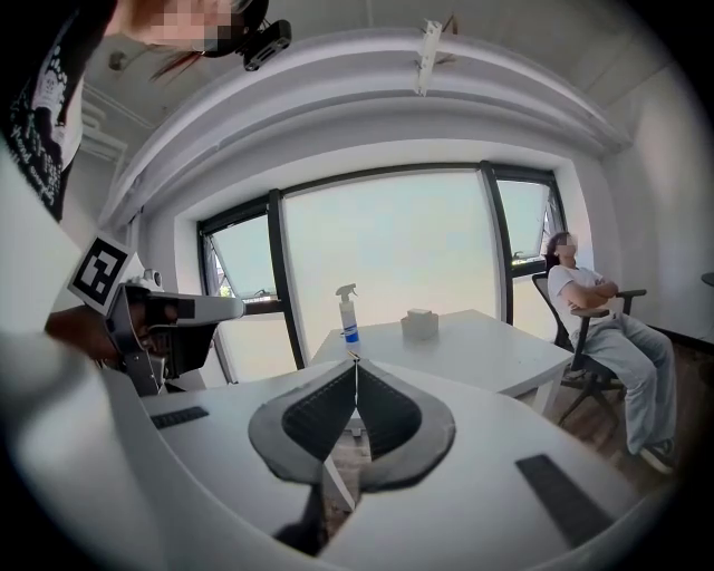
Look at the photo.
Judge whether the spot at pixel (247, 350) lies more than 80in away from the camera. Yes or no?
No.
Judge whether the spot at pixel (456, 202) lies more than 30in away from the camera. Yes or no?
Yes.
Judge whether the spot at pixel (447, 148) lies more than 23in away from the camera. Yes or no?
Yes.
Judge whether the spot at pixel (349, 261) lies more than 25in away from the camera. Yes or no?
Yes.
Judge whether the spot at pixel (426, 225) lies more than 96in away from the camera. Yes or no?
No.
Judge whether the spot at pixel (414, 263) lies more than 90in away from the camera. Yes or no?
No.
